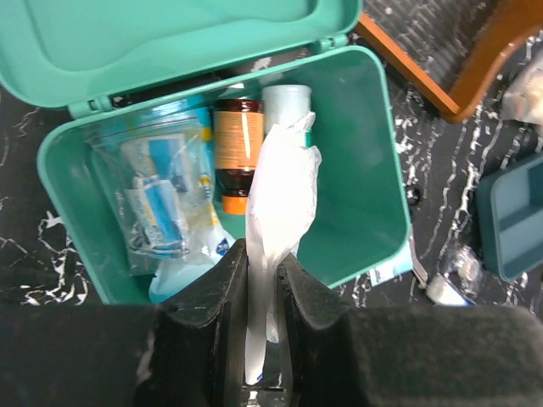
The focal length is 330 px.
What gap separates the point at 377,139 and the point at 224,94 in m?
0.12

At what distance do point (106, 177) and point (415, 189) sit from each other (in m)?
0.34

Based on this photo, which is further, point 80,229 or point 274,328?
point 80,229

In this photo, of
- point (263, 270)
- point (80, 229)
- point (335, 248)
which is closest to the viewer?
point (263, 270)

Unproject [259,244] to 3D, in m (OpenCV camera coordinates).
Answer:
(-0.002, 0.014, 0.123)

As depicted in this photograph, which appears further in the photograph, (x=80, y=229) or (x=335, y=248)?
(x=335, y=248)

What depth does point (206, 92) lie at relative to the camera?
0.663 feet

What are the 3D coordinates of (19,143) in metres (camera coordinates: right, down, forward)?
(-0.197, -0.050, 0.263)

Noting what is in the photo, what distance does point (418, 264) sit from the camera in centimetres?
42.7

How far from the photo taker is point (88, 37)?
0.645 ft

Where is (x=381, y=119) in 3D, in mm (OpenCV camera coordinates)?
(82, -61, 235)

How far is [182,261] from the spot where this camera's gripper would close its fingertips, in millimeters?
135

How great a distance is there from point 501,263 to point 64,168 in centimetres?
51.5

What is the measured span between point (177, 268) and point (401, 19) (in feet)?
1.14

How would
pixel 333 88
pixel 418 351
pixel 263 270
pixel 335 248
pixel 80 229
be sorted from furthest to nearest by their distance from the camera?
pixel 335 248, pixel 333 88, pixel 80 229, pixel 263 270, pixel 418 351

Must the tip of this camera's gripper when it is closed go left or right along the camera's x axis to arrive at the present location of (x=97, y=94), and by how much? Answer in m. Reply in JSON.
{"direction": "left", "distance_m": 0.084}

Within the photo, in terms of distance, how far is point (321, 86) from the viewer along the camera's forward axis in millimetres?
279

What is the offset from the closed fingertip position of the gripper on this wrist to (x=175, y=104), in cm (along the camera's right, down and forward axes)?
(-5.5, -8.2, 5.8)

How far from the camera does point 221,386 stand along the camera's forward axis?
0.07 m

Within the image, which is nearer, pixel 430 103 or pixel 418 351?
pixel 418 351

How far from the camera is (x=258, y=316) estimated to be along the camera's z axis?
5.03 inches

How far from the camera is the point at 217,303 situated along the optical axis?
0.08 metres

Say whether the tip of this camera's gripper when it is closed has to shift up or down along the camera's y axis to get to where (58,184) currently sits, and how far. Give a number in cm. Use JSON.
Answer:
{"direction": "up", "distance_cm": 3.0}

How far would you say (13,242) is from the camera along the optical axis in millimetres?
275

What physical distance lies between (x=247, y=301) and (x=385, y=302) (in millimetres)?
352

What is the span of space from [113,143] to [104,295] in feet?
0.38

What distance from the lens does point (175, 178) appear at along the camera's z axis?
245mm
